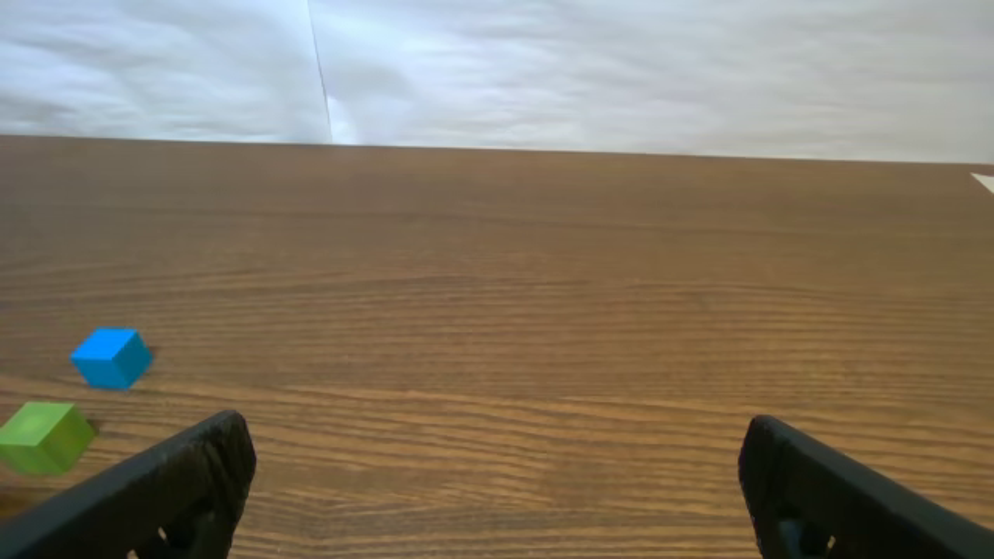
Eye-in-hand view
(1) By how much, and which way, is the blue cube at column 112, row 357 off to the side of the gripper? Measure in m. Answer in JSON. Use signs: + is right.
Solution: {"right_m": -0.231}
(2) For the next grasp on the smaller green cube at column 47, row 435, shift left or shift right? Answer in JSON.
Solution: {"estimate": "left"}
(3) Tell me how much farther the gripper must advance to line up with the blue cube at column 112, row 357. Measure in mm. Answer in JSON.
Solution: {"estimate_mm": 167}
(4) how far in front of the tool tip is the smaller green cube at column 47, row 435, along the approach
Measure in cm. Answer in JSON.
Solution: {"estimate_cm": 11.3}
